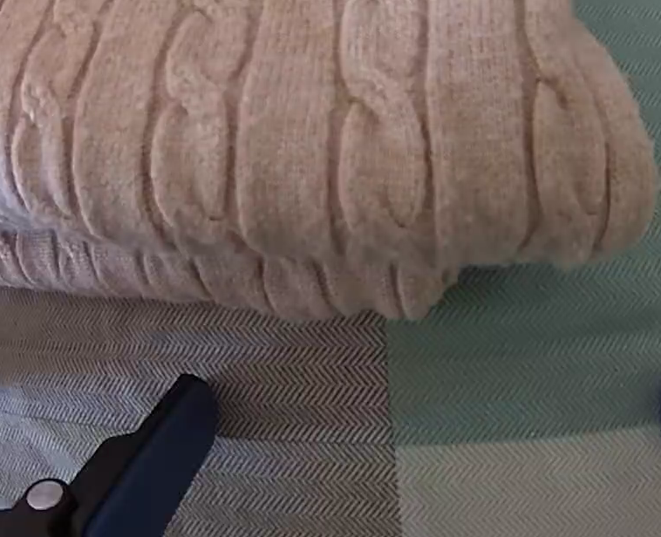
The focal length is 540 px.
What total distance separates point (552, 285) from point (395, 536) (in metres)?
0.074

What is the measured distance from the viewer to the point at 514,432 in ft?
0.393

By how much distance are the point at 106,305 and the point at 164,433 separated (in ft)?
0.193

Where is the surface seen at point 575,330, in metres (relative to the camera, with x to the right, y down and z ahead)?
(0.058, 0.015, 0.119)

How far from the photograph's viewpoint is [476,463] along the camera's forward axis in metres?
0.121

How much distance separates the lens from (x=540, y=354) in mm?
120

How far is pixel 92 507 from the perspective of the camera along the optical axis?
71 millimetres

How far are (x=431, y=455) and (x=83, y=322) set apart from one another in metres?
0.104

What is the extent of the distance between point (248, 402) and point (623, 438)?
94 millimetres

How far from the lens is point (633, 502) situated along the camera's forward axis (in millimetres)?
111

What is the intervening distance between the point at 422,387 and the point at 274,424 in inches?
1.54

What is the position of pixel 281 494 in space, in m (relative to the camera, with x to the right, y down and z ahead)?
(-0.015, 0.058, 0.131)

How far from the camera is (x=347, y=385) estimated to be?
0.130m

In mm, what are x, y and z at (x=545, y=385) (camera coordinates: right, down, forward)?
(50, 29, 119)

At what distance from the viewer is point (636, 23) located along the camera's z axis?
0.125m

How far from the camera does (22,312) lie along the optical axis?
15.4 centimetres

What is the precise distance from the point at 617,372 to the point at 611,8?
10.4 cm

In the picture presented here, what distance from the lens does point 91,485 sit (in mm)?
78
